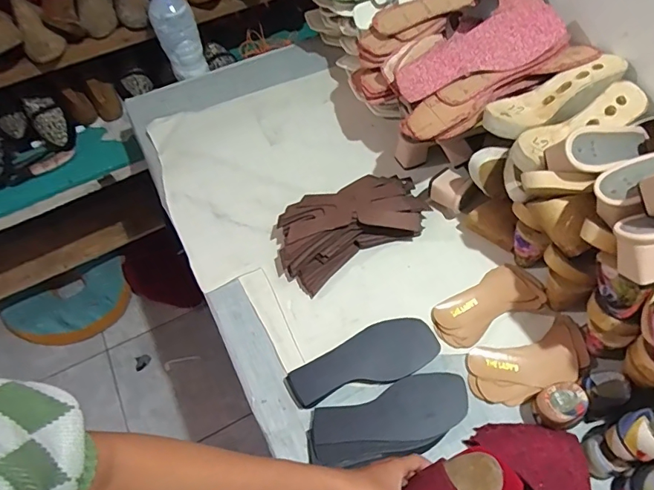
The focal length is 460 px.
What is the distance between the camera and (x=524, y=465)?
54.5cm

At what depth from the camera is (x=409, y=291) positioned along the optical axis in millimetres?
719

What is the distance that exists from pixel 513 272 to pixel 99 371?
131.3 centimetres

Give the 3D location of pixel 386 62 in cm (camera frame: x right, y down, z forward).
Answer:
(9.9, -30.2, 75.7)

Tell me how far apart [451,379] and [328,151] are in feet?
1.53

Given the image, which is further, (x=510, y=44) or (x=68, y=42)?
(x=68, y=42)

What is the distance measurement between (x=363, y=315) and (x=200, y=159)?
0.43 m

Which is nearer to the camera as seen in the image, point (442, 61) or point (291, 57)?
point (442, 61)

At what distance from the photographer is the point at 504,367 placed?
2.124 feet

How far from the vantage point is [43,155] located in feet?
3.57

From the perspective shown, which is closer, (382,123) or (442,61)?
(442,61)

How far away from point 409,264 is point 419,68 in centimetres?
31.2

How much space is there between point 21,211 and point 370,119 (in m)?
0.76

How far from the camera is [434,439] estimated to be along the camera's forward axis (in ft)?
1.96

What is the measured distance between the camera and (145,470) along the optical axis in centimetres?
38.6

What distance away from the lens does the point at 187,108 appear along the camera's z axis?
3.171 feet

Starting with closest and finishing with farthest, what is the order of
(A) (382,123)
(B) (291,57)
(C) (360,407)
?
(C) (360,407) < (A) (382,123) < (B) (291,57)

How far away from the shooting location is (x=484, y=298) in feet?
2.28

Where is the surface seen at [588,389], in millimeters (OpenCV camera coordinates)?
(345, 190, 577)

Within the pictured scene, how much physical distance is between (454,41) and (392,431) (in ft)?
1.93

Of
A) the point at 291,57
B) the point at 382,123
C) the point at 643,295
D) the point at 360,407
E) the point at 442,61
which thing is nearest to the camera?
the point at 643,295

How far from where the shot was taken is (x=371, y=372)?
64.1cm

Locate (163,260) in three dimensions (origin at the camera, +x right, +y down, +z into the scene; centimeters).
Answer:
(-51.0, 4.8, 150.7)
